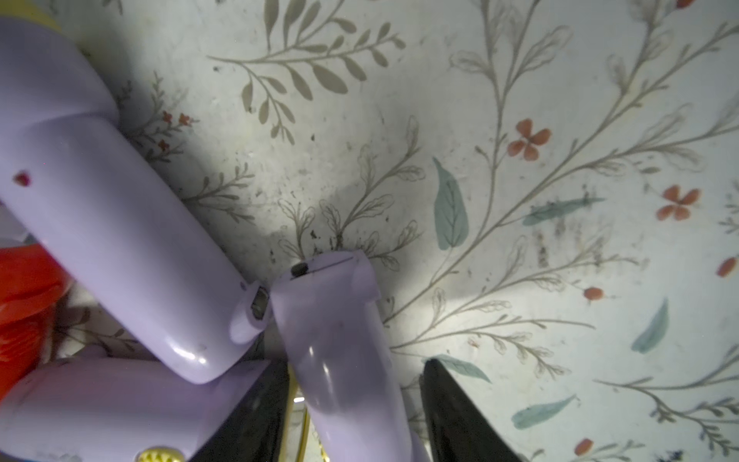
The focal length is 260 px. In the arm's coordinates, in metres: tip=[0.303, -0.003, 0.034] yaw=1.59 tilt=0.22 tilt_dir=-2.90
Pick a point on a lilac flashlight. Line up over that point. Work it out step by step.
Lilac flashlight: pixel (340, 340)
Going straight down, the gripper lands at: (360, 374)
Offset right in the image ≈ -0.007 m
Offset up in the image ≈ 0.017 m
Image right, in the arm's axes = (cos(yaw), sin(yaw)) = (cos(1.59), sin(1.59)) = (-0.019, 1.000)
Image up, in the arm's axes = (-sin(yaw), cos(yaw)) = (-1.000, -0.019)
Move = offset right · image right + offset up · image up = -0.007 · (-0.019, 1.000) + 0.017 · (-1.000, -0.019) = (-0.017, -0.007) m
Target = tip + move = (0.303, -0.003) + (-0.017, -0.007) = (0.286, -0.010) m
Distance to move = √((-0.017)² + (-0.007)²) = 0.018 m
Lined up before moving (within 0.02 m)? 0.018 < 0.02, so yes
